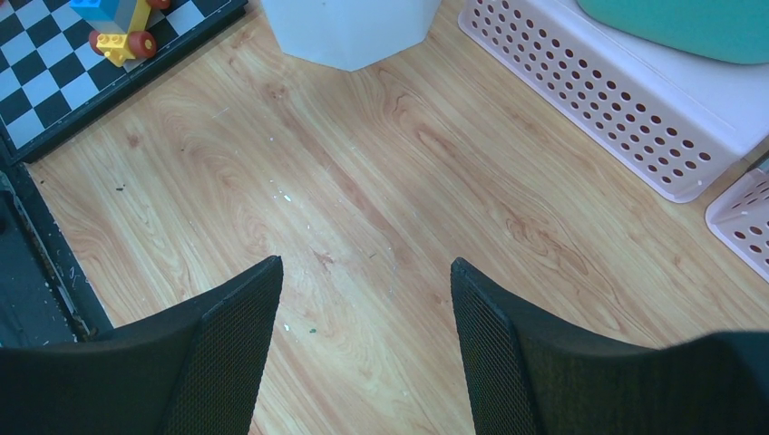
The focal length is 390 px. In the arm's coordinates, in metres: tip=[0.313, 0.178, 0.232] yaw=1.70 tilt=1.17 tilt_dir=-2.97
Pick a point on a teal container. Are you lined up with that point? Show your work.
Teal container: at (716, 29)
Going straight down, the gripper lands at: (394, 307)
Offset right in the picture ≈ 0.230 m
Offset up in the picture ≈ 0.178 m
Picture right, in the arm's axes = (cos(yaw), sin(yaw)) = (cos(1.70), sin(1.70)) = (-0.129, 0.992)
Picture up, in the arm's axes = (-sin(yaw), cos(yaw)) = (-0.992, -0.129)
Move = offset right × picture right + offset up × picture up = 0.230 × (-0.129, 0.992) + 0.178 × (-0.992, -0.129) = (-0.206, 0.205) m
Target = tip + move = (0.313, 0.178) + (-0.206, 0.205) = (0.107, 0.383) m
Length of the move = √((-0.206)² + 0.205²) = 0.291 m
Lined up (within 0.02 m)? 0.291 ≥ 0.02, so no
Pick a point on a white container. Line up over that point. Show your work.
White container: at (671, 106)
Going straight down, the gripper lands at: (394, 307)
Offset right in the picture ≈ 0.214 m
Offset up in the picture ≈ 0.141 m
Picture right, in the arm's axes = (cos(yaw), sin(yaw)) = (cos(1.70), sin(1.70)) = (-0.129, 0.992)
Picture up, in the arm's axes = (-sin(yaw), cos(yaw)) = (-0.992, -0.129)
Move = offset right × picture right + offset up × picture up = 0.214 × (-0.129, 0.992) + 0.141 × (-0.992, -0.129) = (-0.167, 0.194) m
Target = tip + move = (0.313, 0.178) + (-0.167, 0.194) = (0.146, 0.372) m
Length of the move = √((-0.167)² + 0.194²) = 0.256 m
Lined up already (within 0.02 m)? 0.256 ≥ 0.02, so no
